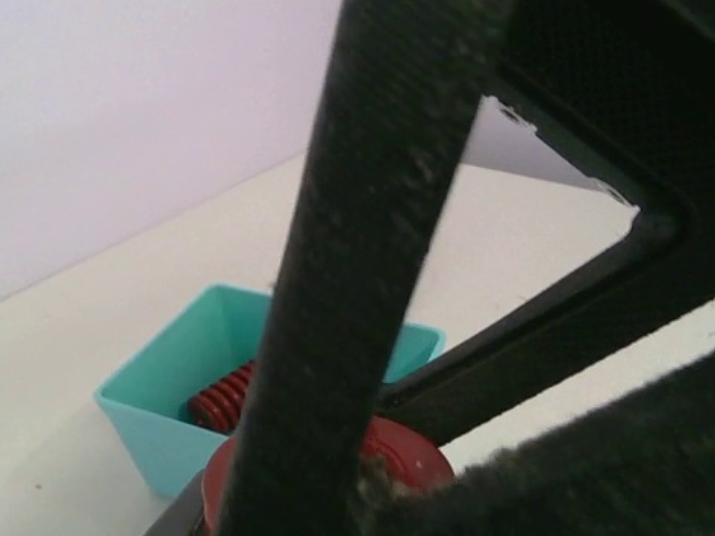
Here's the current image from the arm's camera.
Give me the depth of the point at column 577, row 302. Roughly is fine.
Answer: 0.08 m.
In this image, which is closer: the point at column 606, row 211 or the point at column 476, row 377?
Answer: The point at column 476, row 377.
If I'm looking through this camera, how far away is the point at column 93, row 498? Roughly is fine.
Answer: 0.30 m.
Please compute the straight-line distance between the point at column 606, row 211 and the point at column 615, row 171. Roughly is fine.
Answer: 0.53 m.
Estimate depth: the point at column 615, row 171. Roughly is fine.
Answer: 0.07 m.
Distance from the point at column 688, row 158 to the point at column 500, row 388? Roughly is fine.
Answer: 0.04 m.
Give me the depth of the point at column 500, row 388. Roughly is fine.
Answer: 0.09 m.
